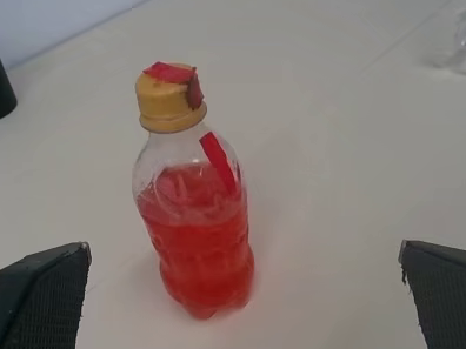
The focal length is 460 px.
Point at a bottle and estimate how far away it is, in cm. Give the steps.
Location: (187, 182)
Opposite edges: (137, 206), (240, 170)
Apparent size = √((240 − 137)² + (206 − 170)²) = 109 px
Physical size ≈ 5.5 cm
Distance from the camera = focal length × physical size ÷ apparent size = 460 × 5.5 ÷ 109 = 23.2 cm
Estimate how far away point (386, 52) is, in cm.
45.6
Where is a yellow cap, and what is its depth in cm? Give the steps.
Location: (166, 112)
Opposite edges: (170, 82), (170, 132)
Apparent size = 132 − 82 = 50 px
Physical size ≈ 2.1 cm
Distance from the camera = focal length × physical size ÷ apparent size = 460 × 2.1 ÷ 50 = 19.3 cm
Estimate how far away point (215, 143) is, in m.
0.218
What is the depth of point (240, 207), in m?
0.242
